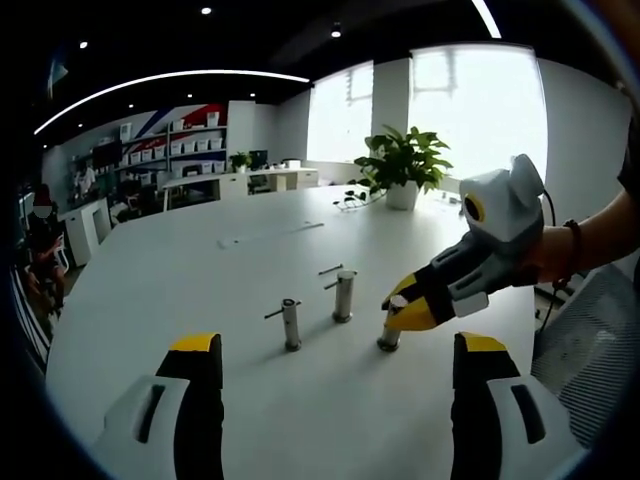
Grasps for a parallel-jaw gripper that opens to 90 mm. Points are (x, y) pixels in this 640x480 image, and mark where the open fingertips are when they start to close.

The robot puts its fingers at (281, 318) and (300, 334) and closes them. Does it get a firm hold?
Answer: Yes

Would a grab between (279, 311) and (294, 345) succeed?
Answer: Yes

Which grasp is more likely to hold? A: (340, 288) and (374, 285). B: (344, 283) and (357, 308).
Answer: B

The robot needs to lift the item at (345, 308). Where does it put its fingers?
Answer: [[320, 294], [367, 296]]

